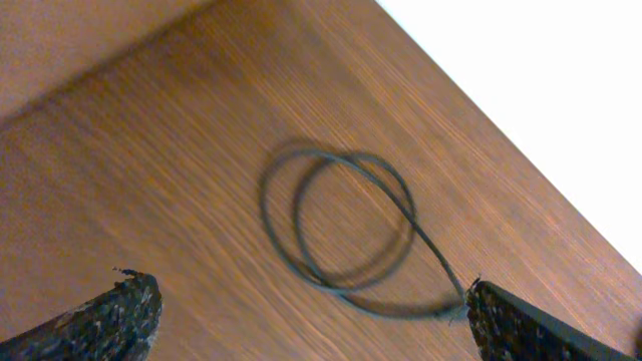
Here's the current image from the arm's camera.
The camera sees the point at [401, 64] at a depth of 29cm.
In the real scene, the point at [130, 21] and the point at [479, 24] are separated by 25cm, point to point.
Between the point at [214, 337] and the point at [479, 24], the nearer to the camera turns out to be the point at [214, 337].
The point at [257, 211] lies at a distance from the point at [614, 326] of about 32cm.
The distance between the lens and the point at [614, 326] is 28cm.
Of the point at [257, 211] and the point at [323, 57], the camera is closer to the point at [257, 211].
The distance from the camera to the point at [130, 21] is 20cm.
